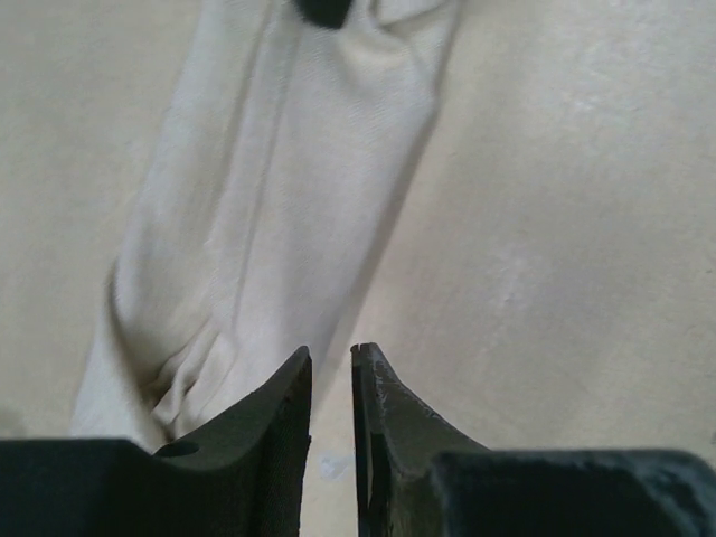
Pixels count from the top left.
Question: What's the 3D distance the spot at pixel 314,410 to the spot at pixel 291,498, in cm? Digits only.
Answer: 12

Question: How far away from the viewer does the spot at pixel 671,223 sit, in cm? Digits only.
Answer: 18

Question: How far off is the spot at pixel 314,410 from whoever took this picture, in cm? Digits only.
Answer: 21

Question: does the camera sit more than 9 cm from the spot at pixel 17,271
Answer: Yes.

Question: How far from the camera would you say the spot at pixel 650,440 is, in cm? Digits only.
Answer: 21

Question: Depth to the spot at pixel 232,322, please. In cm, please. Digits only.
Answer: 19

